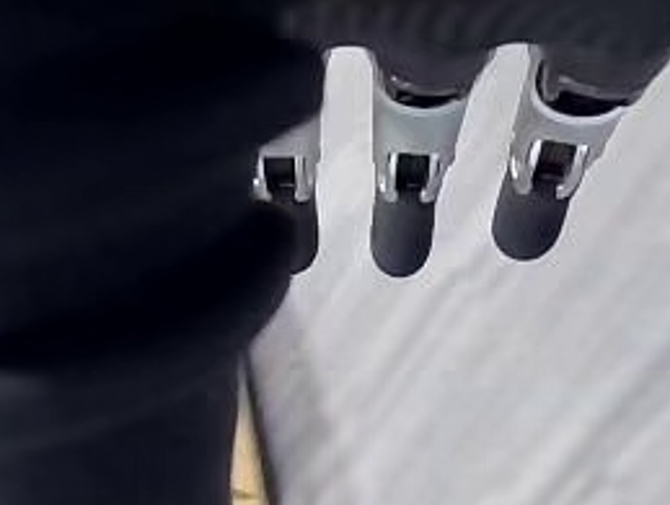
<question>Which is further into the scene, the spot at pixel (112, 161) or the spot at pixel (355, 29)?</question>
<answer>the spot at pixel (355, 29)</answer>
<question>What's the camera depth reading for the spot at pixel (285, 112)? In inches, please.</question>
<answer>2.8 inches</answer>
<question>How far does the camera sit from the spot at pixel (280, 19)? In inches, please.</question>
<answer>2.7 inches</answer>
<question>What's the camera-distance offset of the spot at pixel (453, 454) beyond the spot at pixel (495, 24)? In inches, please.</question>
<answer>37.8 inches</answer>
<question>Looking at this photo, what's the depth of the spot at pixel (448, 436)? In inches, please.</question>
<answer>42.1 inches</answer>
